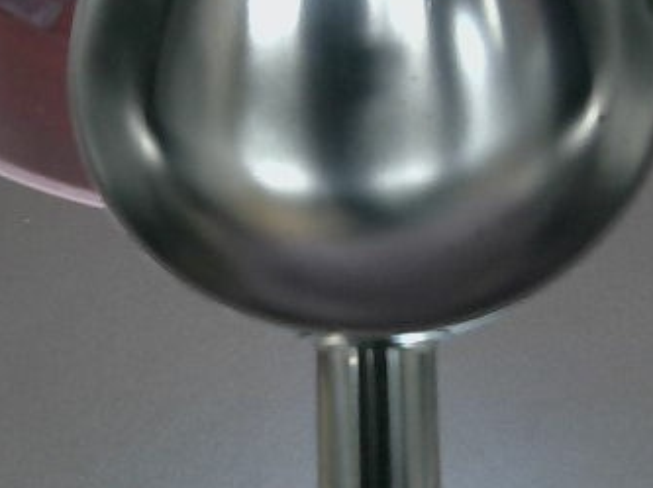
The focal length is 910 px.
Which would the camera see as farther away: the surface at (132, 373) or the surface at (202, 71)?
the surface at (132, 373)
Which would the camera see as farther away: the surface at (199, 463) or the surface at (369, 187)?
the surface at (199, 463)
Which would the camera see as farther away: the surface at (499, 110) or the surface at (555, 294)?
the surface at (555, 294)
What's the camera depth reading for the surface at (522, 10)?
0.114m
